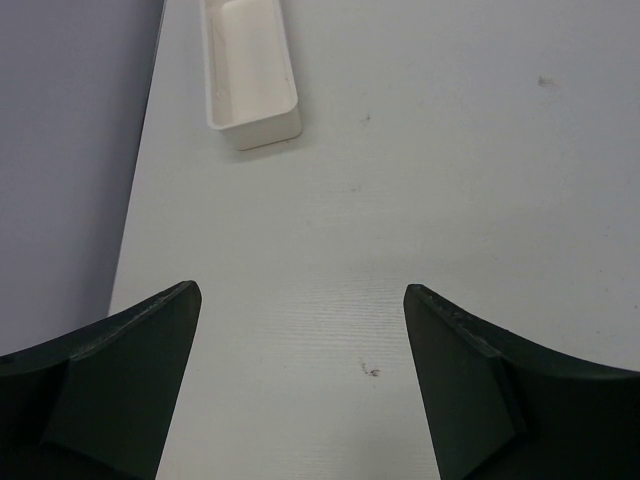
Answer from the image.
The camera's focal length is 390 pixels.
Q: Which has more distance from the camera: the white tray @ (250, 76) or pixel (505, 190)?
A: I think the white tray @ (250, 76).
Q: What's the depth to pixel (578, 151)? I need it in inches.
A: I'd estimate 14.9in.
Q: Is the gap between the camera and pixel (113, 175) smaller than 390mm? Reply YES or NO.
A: NO.
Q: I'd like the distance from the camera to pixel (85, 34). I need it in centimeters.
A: Looks like 48.2cm.
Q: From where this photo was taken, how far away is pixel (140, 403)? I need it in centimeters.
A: I'd say 10.0cm.
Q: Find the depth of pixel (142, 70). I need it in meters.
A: Around 0.582m.
